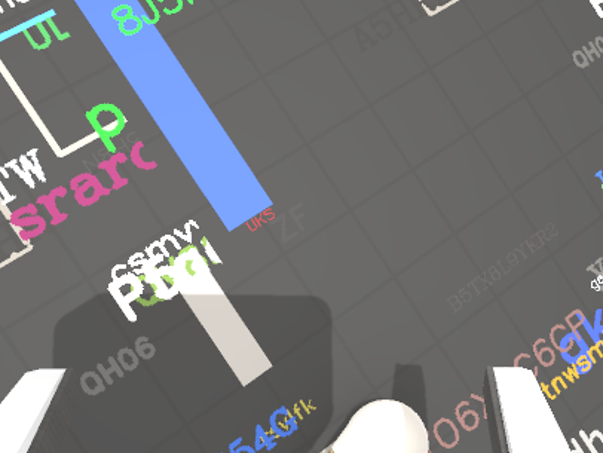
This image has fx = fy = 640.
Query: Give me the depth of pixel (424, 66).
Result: About 206 mm
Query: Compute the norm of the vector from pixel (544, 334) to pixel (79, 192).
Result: About 148 mm
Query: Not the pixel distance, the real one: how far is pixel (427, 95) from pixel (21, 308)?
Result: About 135 mm
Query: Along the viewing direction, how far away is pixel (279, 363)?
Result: About 188 mm
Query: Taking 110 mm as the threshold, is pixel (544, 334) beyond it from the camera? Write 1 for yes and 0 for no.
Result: 1
